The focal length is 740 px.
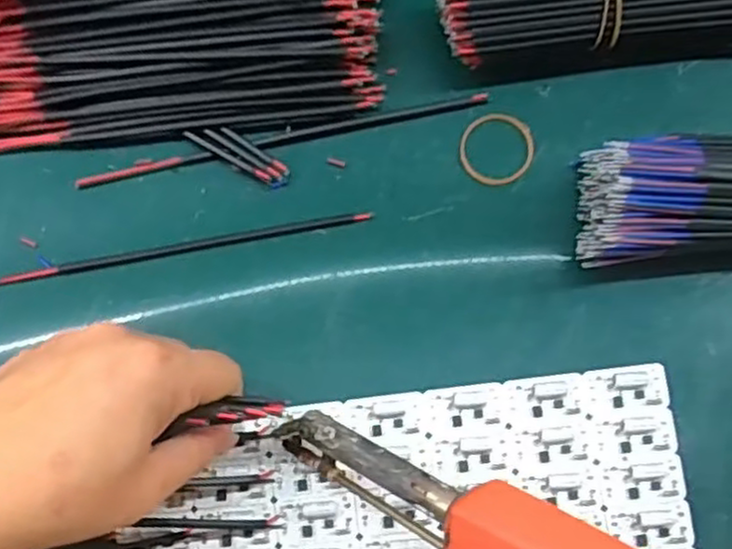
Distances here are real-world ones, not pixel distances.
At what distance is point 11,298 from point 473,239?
0.696 feet

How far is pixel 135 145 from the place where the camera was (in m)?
0.35

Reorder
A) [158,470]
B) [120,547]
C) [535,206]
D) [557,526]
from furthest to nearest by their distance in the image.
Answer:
1. [535,206]
2. [120,547]
3. [158,470]
4. [557,526]

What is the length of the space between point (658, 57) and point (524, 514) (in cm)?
23.3

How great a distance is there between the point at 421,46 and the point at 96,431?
235mm

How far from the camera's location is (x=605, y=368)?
32.4cm

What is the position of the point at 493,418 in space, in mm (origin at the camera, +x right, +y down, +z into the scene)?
(55, 64, 318)

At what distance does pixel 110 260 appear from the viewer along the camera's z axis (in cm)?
34.2

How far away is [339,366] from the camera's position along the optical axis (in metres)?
0.33

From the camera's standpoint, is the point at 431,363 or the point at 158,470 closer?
the point at 158,470

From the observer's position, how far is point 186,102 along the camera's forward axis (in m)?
0.35

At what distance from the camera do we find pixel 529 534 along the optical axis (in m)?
0.21

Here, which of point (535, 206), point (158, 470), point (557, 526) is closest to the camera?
point (557, 526)

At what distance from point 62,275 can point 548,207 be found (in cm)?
22.3

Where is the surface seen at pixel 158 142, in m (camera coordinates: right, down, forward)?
(-0.097, -0.059, 0.354)

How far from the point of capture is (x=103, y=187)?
0.35 metres

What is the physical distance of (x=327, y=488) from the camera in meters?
0.31

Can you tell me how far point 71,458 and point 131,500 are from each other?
2.8 centimetres

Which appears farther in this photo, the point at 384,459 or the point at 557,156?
the point at 557,156

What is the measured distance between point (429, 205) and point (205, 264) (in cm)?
10.5

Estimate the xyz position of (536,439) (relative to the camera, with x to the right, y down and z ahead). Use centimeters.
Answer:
(7.3, 7.3, 31.4)

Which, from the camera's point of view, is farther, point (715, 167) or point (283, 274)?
point (283, 274)

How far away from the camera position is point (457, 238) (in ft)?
1.12
